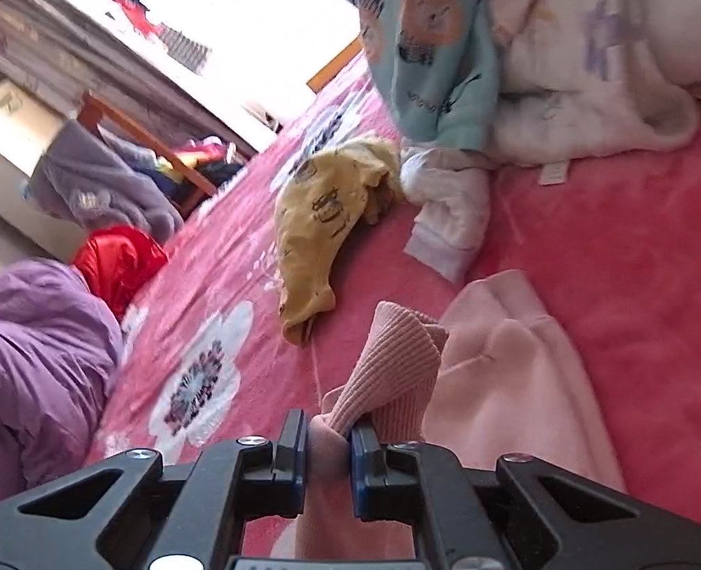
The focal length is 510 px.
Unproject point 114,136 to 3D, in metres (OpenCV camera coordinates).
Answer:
(-0.697, -0.446, 1.371)

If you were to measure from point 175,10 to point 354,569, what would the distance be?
11.888 feet

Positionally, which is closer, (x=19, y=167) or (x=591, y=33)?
(x=591, y=33)

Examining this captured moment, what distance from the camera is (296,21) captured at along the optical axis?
3034 millimetres

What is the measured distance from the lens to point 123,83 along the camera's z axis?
1.907 metres

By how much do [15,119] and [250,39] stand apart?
1.833 meters

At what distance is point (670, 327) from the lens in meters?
0.216

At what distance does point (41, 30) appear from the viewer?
1.701m

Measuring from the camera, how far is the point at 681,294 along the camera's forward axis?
0.721ft

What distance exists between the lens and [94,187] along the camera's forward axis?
131.7cm

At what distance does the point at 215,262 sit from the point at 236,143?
4.509ft

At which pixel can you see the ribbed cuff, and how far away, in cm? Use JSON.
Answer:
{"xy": [393, 364], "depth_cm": 12.4}

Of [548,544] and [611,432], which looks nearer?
[548,544]

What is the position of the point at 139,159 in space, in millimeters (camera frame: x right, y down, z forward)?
(-636, -384, 1434)

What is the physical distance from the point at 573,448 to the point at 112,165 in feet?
4.733

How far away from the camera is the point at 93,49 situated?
1789mm

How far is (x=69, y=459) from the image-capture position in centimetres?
68.5

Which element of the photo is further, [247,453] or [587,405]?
[587,405]

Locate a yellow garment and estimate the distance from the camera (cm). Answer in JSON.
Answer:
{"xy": [326, 219], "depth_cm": 47.7}
